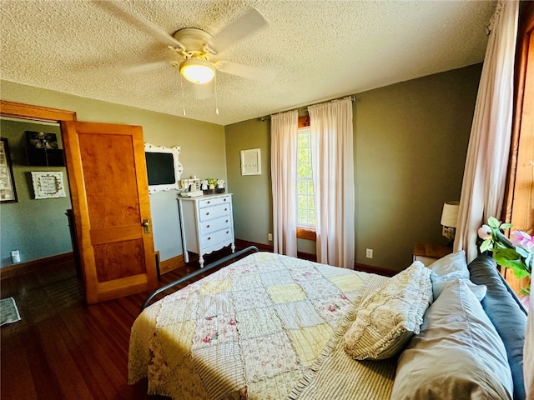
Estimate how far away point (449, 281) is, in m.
1.072
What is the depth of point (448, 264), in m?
1.311
